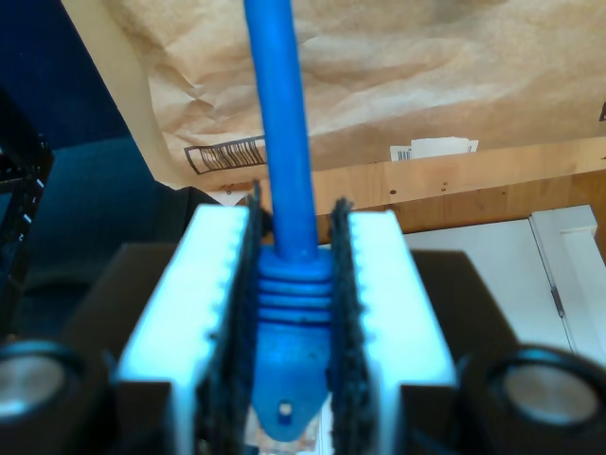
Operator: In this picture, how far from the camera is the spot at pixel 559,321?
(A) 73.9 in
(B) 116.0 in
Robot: (A)
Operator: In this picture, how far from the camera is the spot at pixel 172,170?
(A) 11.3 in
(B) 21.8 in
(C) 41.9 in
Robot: (B)
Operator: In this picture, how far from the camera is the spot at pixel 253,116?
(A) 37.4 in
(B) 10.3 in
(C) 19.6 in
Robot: (C)
